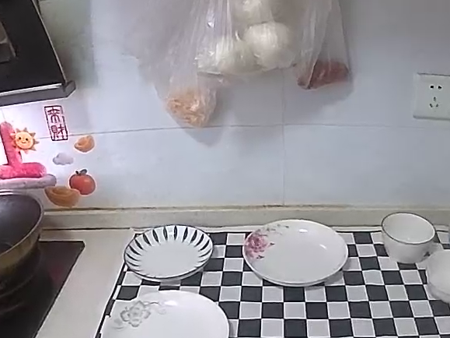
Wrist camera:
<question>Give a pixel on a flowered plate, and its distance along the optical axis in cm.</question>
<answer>(295, 251), 95 cm</answer>
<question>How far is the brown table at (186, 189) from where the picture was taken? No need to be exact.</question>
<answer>I can't see the brown table here.</answer>
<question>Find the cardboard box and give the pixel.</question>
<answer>The camera can't see the cardboard box from here.</answer>
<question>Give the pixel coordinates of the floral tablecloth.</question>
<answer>I'd need a view that shows the floral tablecloth, and this one doesn't.</answer>
